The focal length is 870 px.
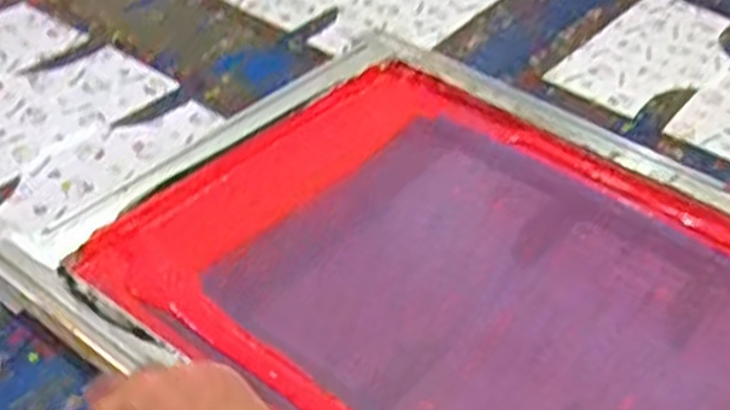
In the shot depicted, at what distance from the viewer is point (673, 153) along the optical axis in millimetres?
960

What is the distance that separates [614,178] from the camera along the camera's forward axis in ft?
2.93

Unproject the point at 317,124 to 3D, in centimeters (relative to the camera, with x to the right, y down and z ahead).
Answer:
(-5.0, -8.4, 90.5)

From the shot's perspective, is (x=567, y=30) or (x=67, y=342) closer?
(x=67, y=342)

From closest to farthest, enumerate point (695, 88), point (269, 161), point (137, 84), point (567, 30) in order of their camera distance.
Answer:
point (269, 161), point (137, 84), point (695, 88), point (567, 30)

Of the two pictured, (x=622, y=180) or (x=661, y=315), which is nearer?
(x=661, y=315)

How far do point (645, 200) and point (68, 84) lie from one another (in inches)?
24.22

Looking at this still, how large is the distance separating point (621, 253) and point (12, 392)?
530 mm

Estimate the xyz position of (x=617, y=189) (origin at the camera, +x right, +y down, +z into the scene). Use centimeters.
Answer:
(25.1, -1.5, 88.7)

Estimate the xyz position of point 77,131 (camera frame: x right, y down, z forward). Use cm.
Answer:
(-29.3, -7.5, 86.8)

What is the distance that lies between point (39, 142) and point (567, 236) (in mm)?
519

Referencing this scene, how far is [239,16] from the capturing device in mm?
1120

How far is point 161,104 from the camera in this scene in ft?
3.07

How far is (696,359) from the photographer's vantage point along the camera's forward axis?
2.297 ft

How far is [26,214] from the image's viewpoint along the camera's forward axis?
0.76 m

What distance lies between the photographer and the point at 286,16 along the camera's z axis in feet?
3.71

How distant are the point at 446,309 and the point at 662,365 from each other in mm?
172

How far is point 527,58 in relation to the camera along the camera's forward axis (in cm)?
111.1

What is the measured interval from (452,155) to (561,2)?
469 mm

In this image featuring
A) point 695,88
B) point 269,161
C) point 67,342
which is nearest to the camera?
point 67,342

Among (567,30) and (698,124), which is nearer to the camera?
(698,124)

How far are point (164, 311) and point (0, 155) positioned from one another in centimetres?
27.0

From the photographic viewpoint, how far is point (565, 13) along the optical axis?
121.3cm
